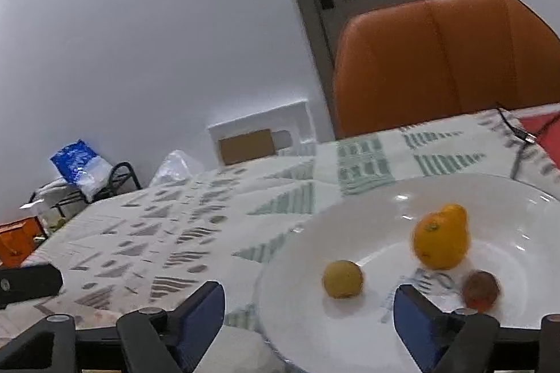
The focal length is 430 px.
(1) how wide would u say the small fruit at (344, 280) is
[cm] Roughly is fine. Number only.
Solution: 3
(2) the depth at the orange box at (14, 241)? [cm] Roughly is fine. Number only.
Solution: 216
(3) please estimate depth for the white plate
[cm] Roughly is fine. Number only.
Solution: 26
